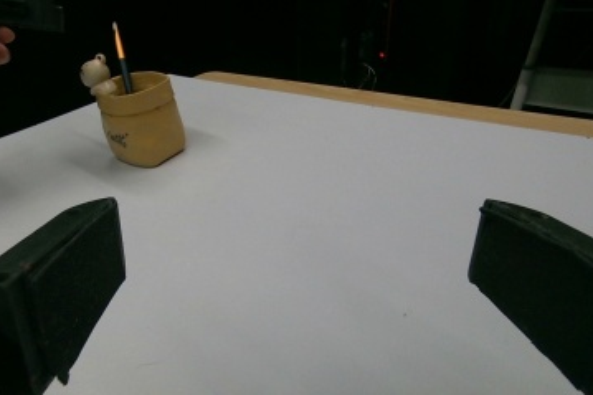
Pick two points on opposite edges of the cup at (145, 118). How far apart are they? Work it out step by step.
Real size ~ 7.3 cm
Endpoints: (105, 129), (177, 110)
Size in the image = sqrt((177 - 105)**2 + (129 - 110)**2) = 74 px
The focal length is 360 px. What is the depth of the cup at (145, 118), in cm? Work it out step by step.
Distance = focal length * real size / size in the image = 360 * 7.3 / 74 = 35.5 cm
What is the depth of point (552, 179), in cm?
26.8
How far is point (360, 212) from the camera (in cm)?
26.4
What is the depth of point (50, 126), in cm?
50.1
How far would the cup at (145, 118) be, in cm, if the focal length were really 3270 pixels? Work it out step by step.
Distance = focal length * real size / size in the image = 3270 * 7.3 / 74 = 322.6 cm
